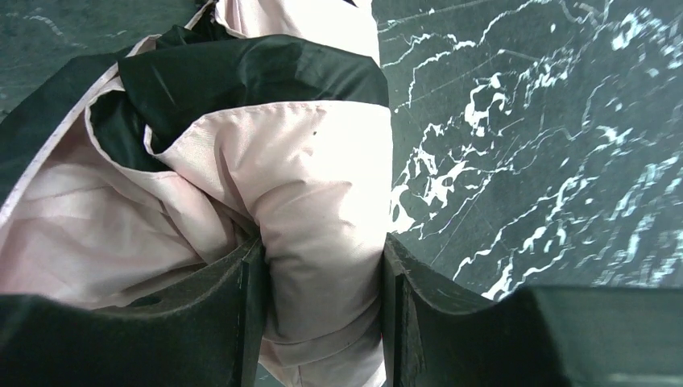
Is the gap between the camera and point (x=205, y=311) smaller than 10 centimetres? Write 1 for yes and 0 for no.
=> 1
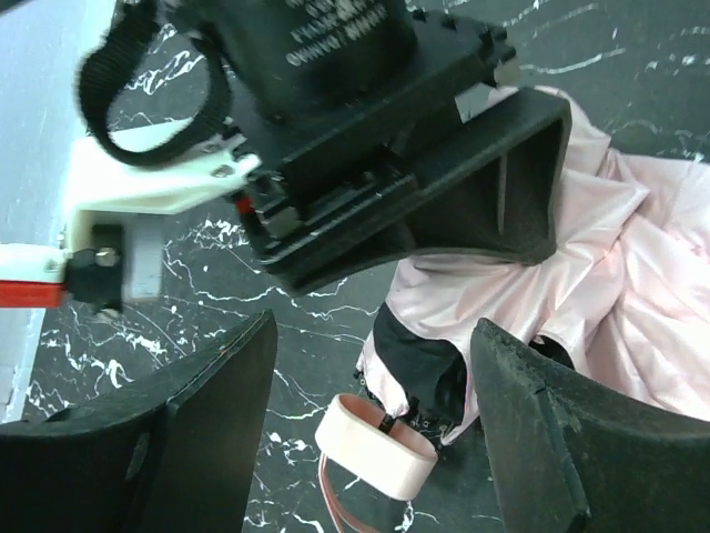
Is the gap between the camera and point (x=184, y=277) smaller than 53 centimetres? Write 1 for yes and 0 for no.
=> 1
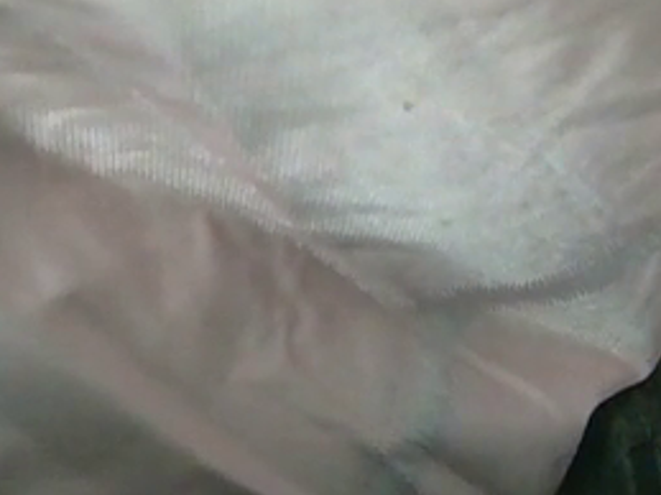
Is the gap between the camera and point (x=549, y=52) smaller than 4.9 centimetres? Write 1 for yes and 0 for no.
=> 0
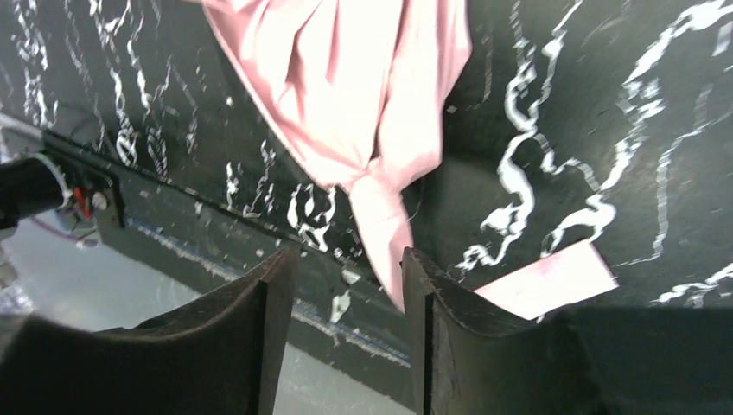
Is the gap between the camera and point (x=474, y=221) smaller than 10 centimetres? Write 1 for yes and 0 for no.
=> 0
